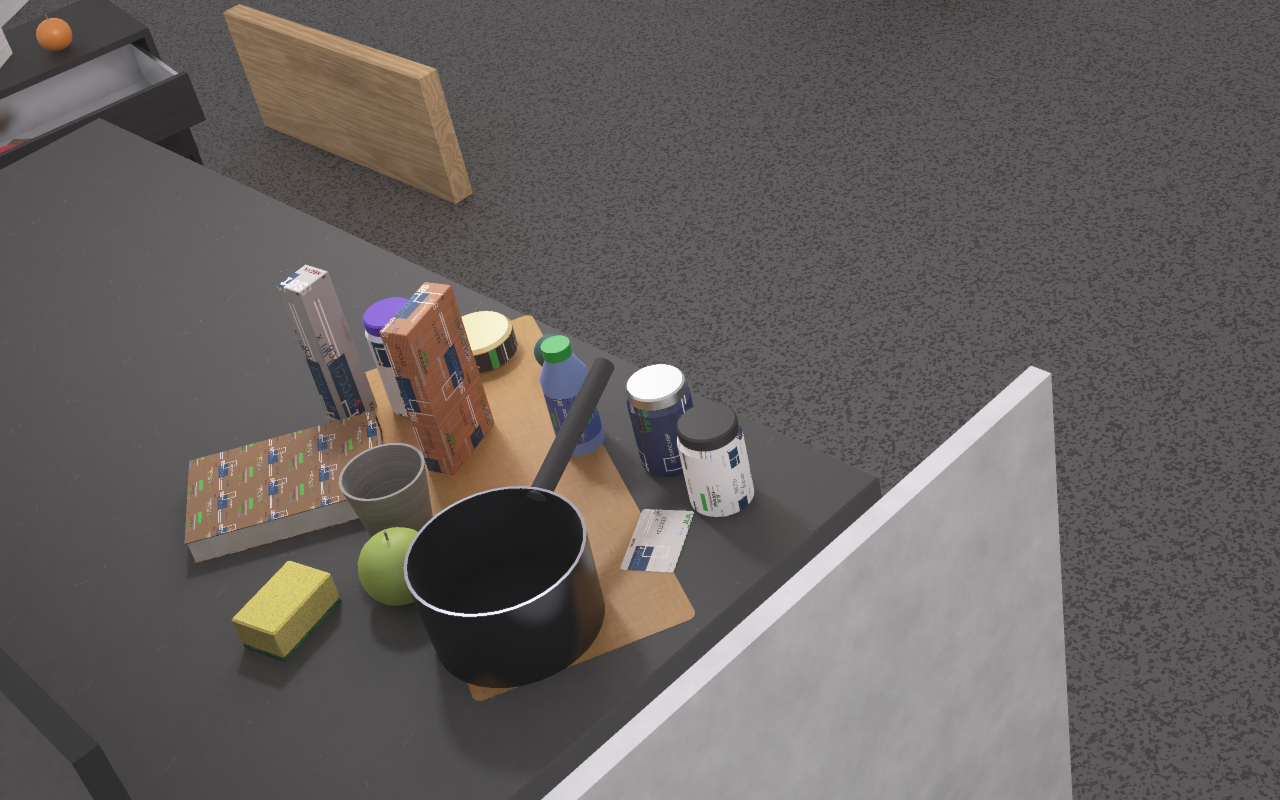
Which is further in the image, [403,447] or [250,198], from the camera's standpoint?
[250,198]

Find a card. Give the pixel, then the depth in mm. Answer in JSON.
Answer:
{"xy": [657, 541], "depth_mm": 1591}

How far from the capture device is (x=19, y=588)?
1.726m

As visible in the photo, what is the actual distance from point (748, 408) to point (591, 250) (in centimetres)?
64.7

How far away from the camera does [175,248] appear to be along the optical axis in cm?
225.2

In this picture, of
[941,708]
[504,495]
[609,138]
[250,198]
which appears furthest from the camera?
[609,138]

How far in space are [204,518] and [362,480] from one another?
187mm

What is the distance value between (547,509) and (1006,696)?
458 millimetres

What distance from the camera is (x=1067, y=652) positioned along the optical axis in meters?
2.208

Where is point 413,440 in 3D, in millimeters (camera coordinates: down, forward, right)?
(44, 1798, -249)

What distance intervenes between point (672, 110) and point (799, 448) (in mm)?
2112

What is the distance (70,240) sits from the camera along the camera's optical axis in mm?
2331

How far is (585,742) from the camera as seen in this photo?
55.90 inches

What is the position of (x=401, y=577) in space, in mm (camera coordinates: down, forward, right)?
(167, 1546, -225)

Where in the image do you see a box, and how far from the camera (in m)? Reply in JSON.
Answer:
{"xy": [327, 343], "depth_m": 1.775}

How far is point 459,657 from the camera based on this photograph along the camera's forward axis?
146.7cm

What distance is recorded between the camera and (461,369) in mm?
1720

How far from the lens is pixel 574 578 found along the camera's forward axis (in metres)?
1.448

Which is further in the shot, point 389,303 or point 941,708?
point 389,303
